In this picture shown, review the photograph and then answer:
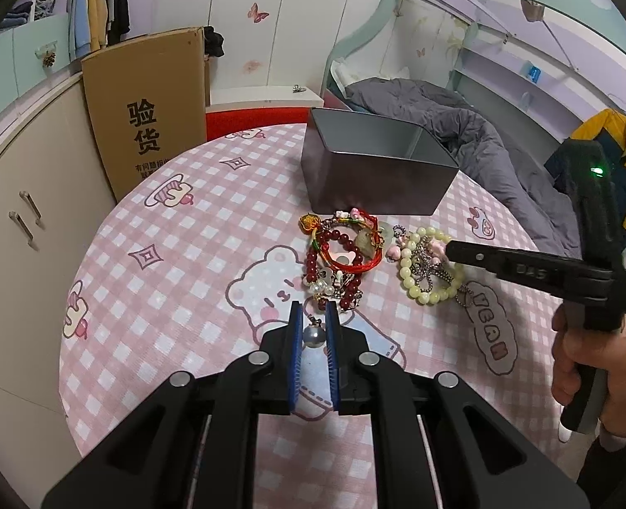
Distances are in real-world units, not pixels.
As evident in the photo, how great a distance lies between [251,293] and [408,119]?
1.255 metres

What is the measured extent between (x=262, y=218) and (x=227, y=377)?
0.168m

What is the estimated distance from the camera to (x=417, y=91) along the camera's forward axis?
48.08 inches

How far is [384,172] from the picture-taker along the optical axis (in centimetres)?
20.6

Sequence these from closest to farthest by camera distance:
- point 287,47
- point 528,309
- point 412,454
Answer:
point 412,454, point 528,309, point 287,47

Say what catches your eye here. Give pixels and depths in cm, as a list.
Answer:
- cardboard box (145, 117): 66.1 cm
- open dark grey metal box (375, 171): 20.4 cm
- pearl earring (314, 336): 12.4 cm
- grey duvet (478, 139): 86.2 cm
- pink checked table (166, 304): 15.8 cm

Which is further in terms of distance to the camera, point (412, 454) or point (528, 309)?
point (528, 309)

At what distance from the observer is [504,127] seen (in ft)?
4.372

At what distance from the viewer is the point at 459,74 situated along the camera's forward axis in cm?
151.2

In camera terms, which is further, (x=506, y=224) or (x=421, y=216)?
(x=506, y=224)

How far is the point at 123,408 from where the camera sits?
0.105 m

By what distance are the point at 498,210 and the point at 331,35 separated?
154.3 cm

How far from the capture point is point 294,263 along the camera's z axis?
19.9cm

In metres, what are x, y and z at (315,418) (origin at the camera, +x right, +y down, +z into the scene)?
(0.001, 0.098, 0.132)

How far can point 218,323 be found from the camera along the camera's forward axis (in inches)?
6.24

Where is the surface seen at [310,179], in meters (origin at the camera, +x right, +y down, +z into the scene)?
(-0.002, -0.071, 0.239)

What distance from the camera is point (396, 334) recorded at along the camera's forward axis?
0.175 meters

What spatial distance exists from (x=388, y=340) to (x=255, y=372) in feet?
0.407
